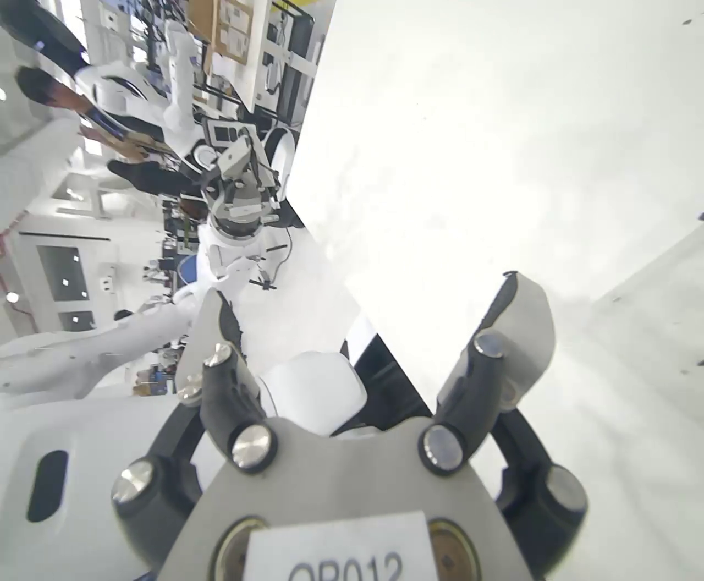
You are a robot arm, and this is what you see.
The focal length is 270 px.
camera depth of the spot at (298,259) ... 225.9 cm.
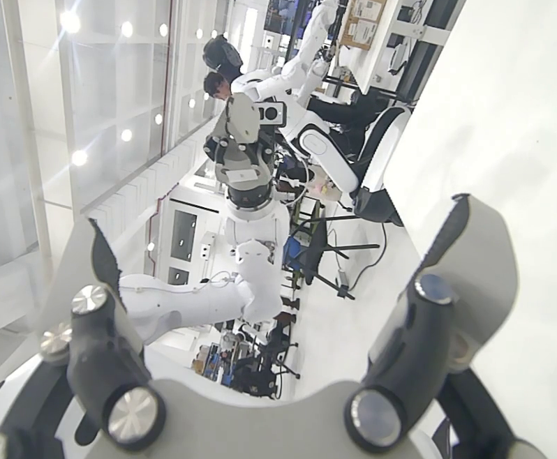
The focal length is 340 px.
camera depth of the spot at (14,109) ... 313.5 cm.
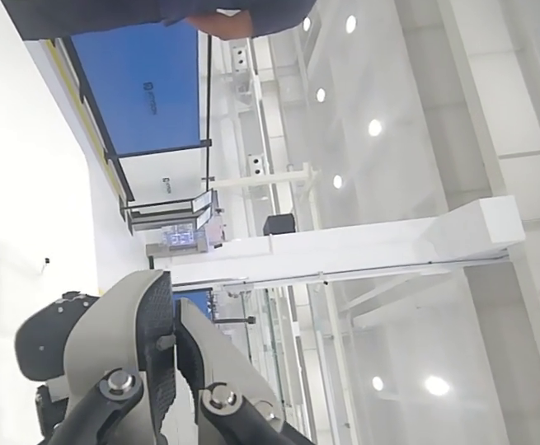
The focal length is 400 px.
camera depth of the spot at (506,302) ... 320.6 cm.
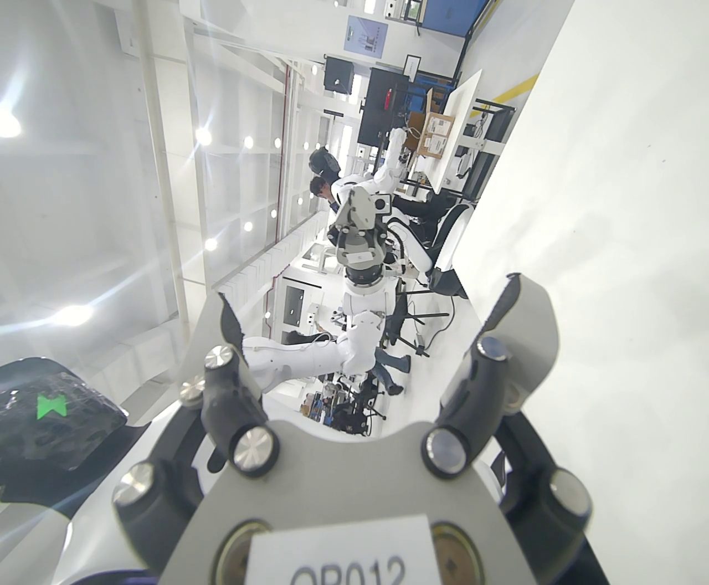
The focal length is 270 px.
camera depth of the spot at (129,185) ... 293.0 cm.
